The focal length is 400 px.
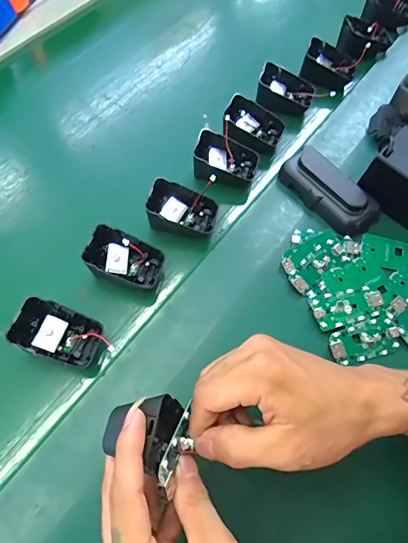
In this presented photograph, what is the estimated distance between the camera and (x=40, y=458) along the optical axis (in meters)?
0.304

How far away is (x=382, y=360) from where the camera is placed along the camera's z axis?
13.96 inches

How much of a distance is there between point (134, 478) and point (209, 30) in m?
0.588

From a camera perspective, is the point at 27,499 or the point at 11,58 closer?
the point at 27,499

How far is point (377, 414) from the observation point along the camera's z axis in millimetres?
247

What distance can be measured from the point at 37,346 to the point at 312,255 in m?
0.259

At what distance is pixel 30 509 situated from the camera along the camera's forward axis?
0.940 feet

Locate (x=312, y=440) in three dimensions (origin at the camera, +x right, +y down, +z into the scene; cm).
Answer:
(6.2, 9.6, 23.0)

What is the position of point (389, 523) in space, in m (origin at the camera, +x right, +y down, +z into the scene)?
(0.139, 0.188, 0.302)

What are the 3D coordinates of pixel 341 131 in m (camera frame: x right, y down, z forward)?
(0.161, -0.166, 0.477)

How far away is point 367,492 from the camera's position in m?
0.311

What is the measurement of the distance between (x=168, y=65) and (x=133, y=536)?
0.535 metres

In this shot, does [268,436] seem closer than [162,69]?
Yes

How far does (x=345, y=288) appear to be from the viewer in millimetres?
376

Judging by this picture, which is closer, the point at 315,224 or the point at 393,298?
the point at 393,298

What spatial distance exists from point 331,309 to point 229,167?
0.602 feet

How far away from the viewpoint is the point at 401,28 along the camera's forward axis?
598mm

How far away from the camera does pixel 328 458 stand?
0.763 ft

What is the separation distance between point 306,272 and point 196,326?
0.383 ft

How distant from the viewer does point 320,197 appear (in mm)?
409

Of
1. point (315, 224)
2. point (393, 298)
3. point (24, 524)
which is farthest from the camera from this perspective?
point (315, 224)

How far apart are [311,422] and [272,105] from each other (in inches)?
15.05

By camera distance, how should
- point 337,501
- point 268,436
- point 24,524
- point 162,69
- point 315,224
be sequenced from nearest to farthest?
1. point 268,436
2. point 24,524
3. point 337,501
4. point 315,224
5. point 162,69
